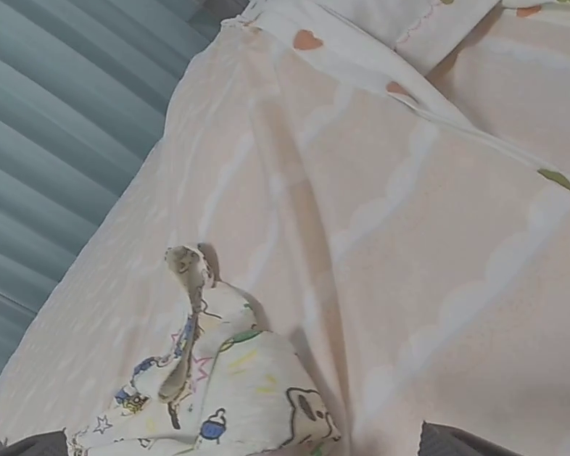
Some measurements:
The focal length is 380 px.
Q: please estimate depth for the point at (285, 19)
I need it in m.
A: ~0.294 metres.
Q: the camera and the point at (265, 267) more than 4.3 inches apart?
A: Yes.
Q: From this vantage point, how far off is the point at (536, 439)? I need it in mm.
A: ~115 millimetres.
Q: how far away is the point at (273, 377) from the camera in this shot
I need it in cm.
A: ~18.2 centimetres.
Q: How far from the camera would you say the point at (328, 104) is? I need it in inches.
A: ~10.2 inches.
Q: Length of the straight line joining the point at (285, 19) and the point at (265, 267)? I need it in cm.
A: ~20.5 centimetres.
